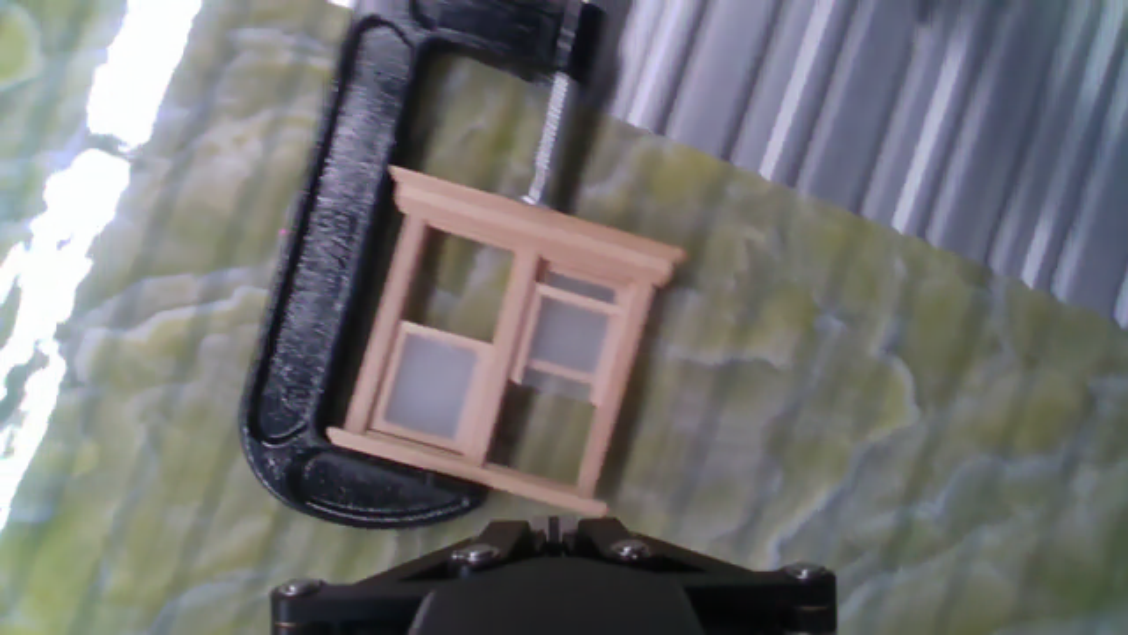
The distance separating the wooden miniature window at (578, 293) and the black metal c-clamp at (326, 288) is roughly 13.5 centimetres.
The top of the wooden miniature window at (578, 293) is 2.9 centimetres above the table.
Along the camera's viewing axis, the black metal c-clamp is 42.4 centimetres out.
